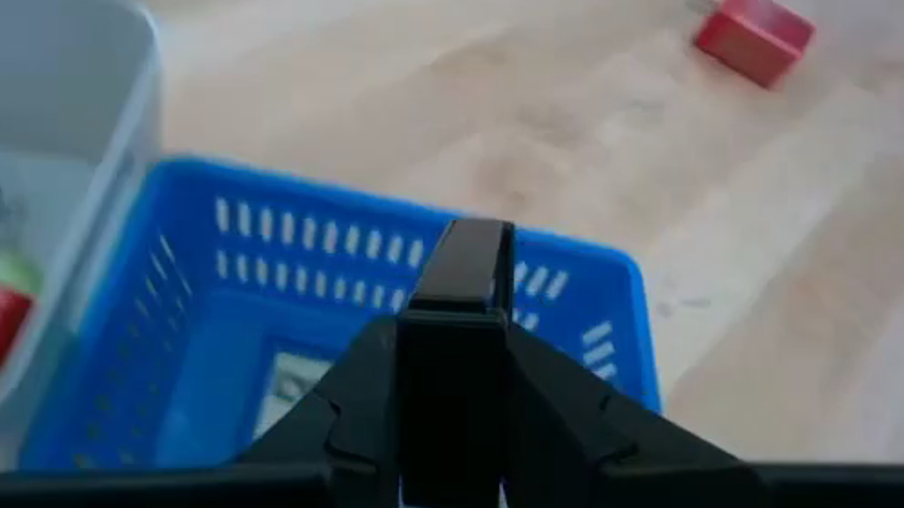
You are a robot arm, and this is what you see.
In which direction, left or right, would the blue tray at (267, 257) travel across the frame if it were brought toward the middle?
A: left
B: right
B
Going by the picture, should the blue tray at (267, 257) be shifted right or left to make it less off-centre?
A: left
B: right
B
